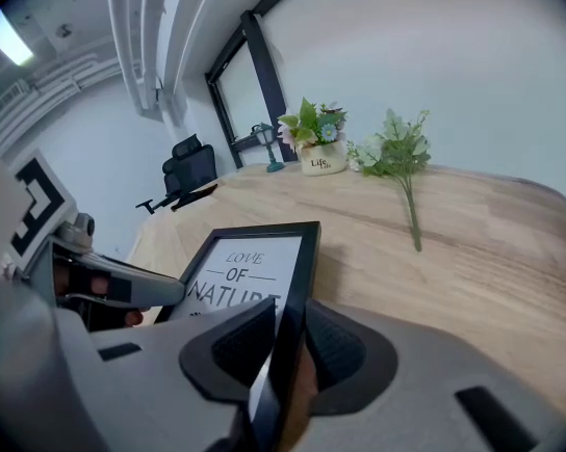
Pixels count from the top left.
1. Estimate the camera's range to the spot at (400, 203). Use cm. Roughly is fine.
Roughly 20 centimetres from the viewpoint.
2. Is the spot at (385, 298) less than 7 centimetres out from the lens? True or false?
False
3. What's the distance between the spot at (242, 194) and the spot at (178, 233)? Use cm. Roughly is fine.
Roughly 20 centimetres in a straight line.
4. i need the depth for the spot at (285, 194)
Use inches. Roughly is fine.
Somewhere near 14 inches.
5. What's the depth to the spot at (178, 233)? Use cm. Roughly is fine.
Maybe 36 centimetres.
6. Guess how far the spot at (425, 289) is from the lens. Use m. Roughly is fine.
Maybe 0.10 metres.
